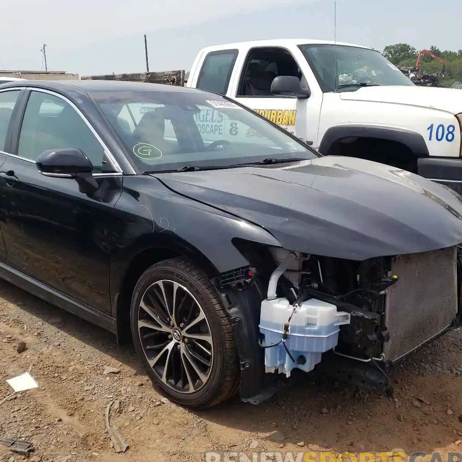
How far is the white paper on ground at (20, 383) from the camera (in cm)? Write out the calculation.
Endpoints: (12, 387), (34, 378)
Real size ≈ 14.0 cm
Apparent size = √((34 − 12)² + (387 − 378)²) = 24 px
Focal length ≈ 570 px
Depth = focal length × real size ÷ apparent size = 570 × 14.0 ÷ 24 = 332.5 cm
